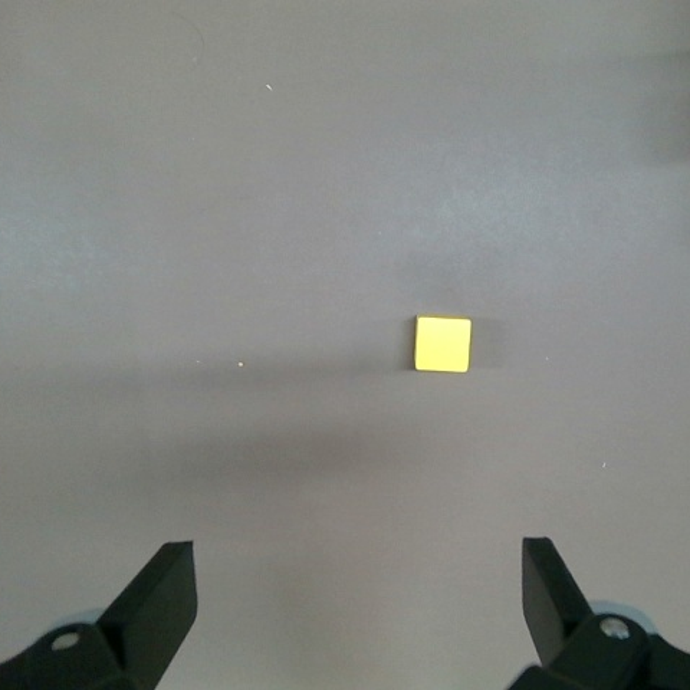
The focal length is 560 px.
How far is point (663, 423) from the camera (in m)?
0.566
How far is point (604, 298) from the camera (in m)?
0.552
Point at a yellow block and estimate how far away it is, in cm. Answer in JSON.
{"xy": [442, 337], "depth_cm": 51.7}
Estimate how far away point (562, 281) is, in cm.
55.1
